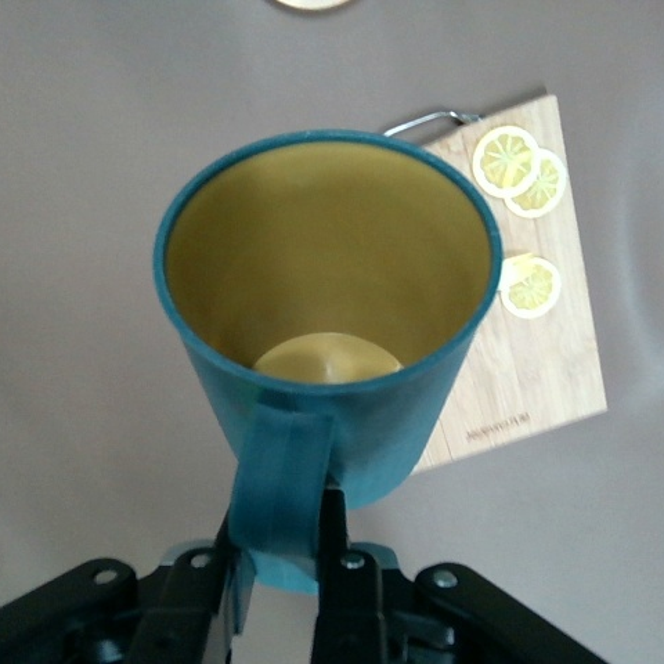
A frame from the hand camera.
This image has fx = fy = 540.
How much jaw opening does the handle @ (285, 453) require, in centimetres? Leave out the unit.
1.9
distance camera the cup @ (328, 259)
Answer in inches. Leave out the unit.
7.1
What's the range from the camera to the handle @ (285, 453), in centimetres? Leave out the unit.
11.1
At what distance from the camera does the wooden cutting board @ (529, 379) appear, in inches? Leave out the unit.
21.9
